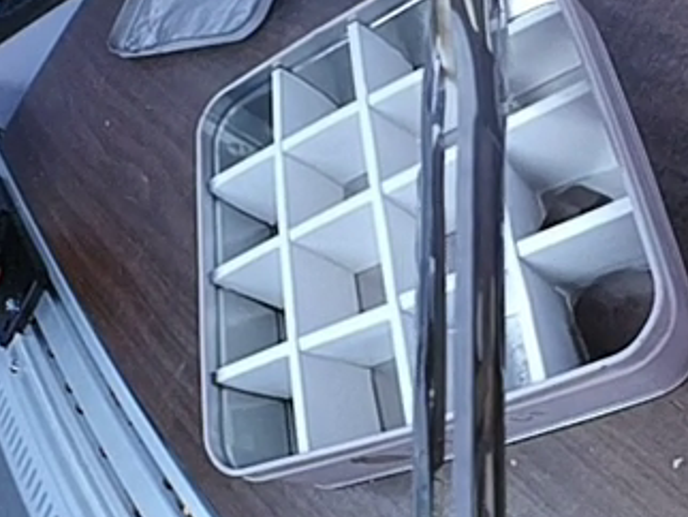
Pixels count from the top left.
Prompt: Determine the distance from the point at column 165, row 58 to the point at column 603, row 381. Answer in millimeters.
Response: approximately 412mm

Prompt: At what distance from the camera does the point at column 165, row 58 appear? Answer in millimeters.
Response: approximately 507mm

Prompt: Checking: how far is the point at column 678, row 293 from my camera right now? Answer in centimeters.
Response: approximately 20cm

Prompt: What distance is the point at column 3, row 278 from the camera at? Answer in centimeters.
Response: approximately 54cm

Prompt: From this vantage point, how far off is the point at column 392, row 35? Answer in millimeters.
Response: approximately 314mm

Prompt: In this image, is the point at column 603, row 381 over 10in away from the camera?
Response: no

